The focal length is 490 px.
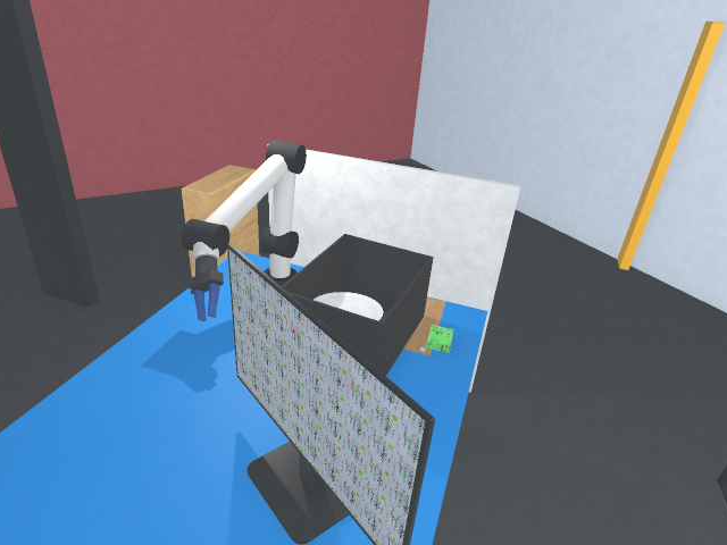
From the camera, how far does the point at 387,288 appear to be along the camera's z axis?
5.296ft

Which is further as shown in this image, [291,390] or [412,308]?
[412,308]

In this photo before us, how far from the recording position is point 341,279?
1.659 meters

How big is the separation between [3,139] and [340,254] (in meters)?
1.740

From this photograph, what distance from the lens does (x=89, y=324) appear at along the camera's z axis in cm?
241.3

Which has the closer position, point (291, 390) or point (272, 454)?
point (291, 390)

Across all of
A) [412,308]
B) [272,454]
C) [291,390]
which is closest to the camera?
[291,390]

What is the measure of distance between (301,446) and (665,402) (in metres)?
1.947

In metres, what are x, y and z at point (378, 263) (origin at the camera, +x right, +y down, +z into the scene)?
(0.049, -0.028, 1.587)

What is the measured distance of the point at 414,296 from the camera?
140.4cm

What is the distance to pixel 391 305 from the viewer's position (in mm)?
1638

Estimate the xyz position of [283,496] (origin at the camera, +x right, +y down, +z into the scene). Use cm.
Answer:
(-16.3, 45.5, 99.7)

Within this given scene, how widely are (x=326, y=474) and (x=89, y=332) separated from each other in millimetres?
1917

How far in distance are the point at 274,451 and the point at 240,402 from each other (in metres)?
0.186

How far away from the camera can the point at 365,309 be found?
4.734ft

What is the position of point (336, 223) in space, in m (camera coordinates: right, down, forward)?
(-0.111, -0.204, 2.031)

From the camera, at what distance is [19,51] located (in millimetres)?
1929

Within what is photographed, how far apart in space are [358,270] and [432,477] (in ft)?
2.408

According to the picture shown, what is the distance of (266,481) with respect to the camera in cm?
102.3

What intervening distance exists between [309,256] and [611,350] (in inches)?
63.69

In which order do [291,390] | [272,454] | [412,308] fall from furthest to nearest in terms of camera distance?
[412,308] > [272,454] > [291,390]

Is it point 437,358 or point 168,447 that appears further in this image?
point 437,358

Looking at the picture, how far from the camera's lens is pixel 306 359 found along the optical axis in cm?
85.7
